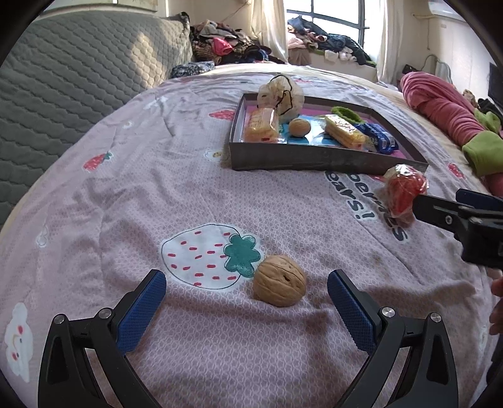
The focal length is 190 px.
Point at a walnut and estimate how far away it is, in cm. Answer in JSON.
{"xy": [279, 280], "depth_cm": 10.8}
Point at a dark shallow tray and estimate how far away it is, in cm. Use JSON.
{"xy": [314, 160], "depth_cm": 21.3}
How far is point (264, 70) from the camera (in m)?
0.867
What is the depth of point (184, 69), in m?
0.872
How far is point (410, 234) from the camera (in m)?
0.142
